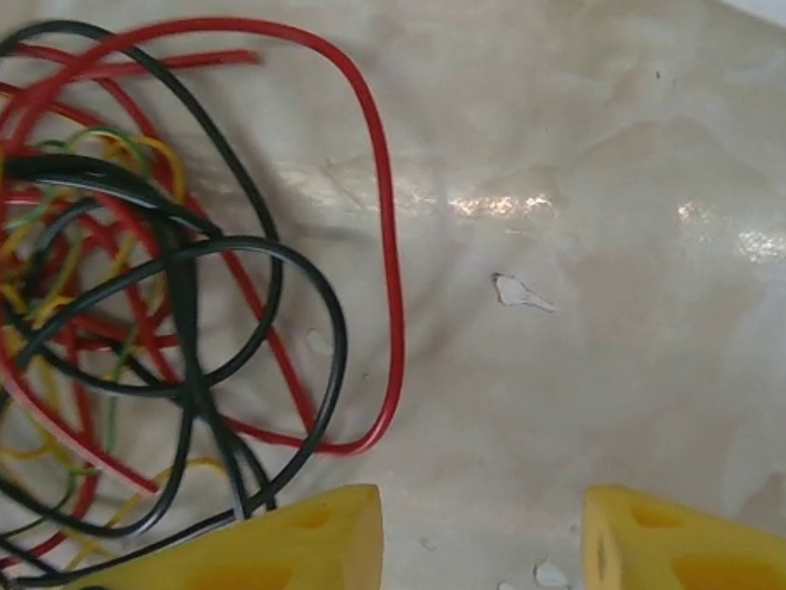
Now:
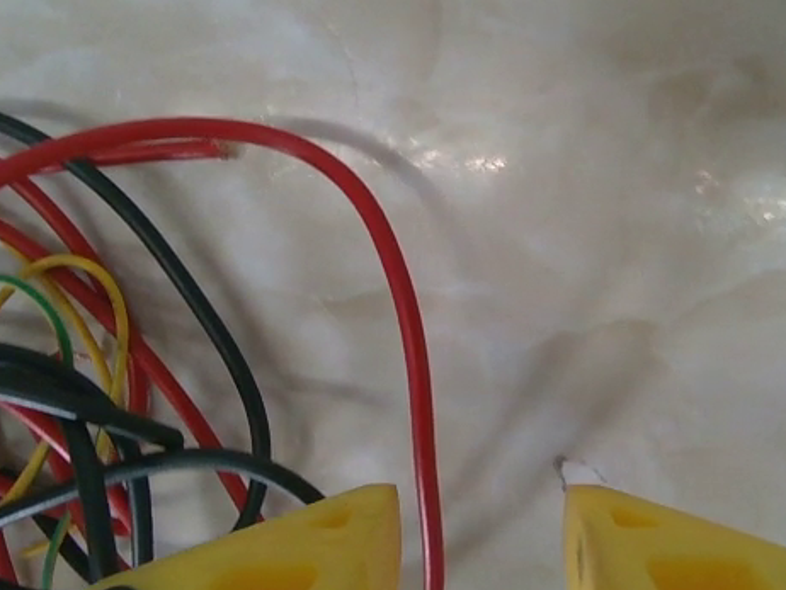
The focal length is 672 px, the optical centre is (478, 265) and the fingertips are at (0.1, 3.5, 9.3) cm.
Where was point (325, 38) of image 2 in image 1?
out of view
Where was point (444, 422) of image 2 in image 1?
[410, 254]
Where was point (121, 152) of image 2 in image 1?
[184, 59]
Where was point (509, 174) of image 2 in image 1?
[454, 65]
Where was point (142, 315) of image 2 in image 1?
[194, 184]
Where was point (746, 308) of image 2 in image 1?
[620, 153]
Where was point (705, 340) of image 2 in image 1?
[593, 177]
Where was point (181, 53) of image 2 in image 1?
out of view
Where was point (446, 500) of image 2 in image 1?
[412, 318]
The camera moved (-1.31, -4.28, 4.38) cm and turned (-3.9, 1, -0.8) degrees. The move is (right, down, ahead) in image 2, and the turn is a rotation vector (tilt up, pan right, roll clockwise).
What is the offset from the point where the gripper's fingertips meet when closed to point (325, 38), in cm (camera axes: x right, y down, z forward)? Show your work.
Match in image 1: out of view, so can't triangulate
Estimated depth ≈ 11.1 cm
Right of the camera = (x − centre x) × depth ÷ focal length = (325 − 478) × 11.1 ÷ 672 = -2.5 cm
Down from the camera = (y − centre y) × depth ÷ focal length = (38 − 265) × 11.1 ÷ 672 = -3.7 cm
Offset = (right, down, depth) − fingertips = (-2.5, -3.7, 11.1) − (0.1, 3.5, 9.3) = (-2.6, -7.2, 1.8) cm
Between the fingers? no
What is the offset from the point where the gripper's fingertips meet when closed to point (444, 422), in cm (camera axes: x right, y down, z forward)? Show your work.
Match in image 1: (410, 254)
Lens distortion: small
With the camera's turn undone = (410, 254) rotated by (3.9, -1, 0.8) degrees = (398, 207)
Shift in y = 207 − 422 = -215 px
Pixels from centre = 207 − 265 = -58 px
Depth = (focal length × move down − pixels from centre × move ahead) ÷ shift = (672 × (-4.28) − (-58) × 4.38) ÷ (-215) = (-2876.16 − (-254.04)) ÷ (-215) = -2622.12 ÷ (-215) = 12.2 cm
Right of the camera = (x − centre x) × depth ÷ focal length = (444 − 478) × 12.2 ÷ 672 = -0.6 cm
Down from the camera = (y − centre y) × depth ÷ focal length = (422 − 265) × 12.2 ÷ 672 = 2.9 cm
Offset = (right, down, depth) − fingertips = (-0.6, 2.9, 12.2) − (0.1, 3.5, 9.3) = (-0.7, -0.6, 2.9) cm
Between the fingers? no
